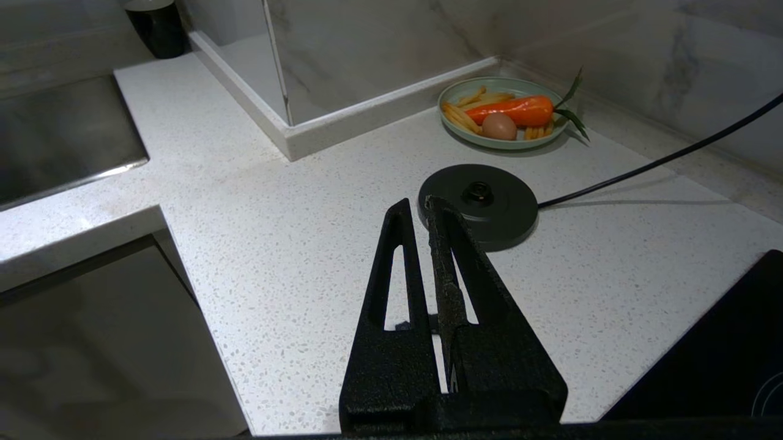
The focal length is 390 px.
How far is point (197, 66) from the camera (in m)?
0.778
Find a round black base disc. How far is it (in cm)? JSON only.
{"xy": [478, 205], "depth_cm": 45.4}
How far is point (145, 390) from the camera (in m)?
0.702
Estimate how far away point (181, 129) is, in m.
0.618
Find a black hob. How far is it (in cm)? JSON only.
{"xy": [722, 354], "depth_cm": 34.1}
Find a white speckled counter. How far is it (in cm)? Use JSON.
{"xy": [276, 214], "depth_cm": 48.0}
